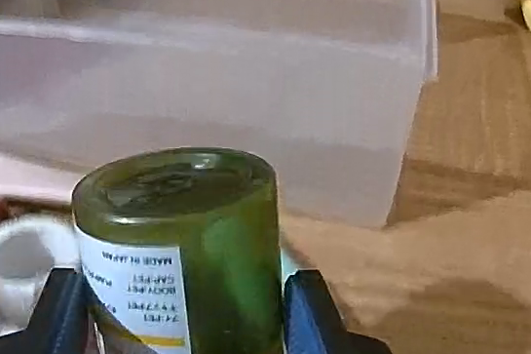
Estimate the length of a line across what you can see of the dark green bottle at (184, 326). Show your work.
Real size ~ 3.5 cm
Opposite edges: (99, 331), (281, 322)
Size in pixels = sqrt((281 - 99)**2 + (331 - 322)**2) = 182 px
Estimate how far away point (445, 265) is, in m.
0.211
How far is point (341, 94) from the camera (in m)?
0.198
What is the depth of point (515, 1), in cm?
38.6
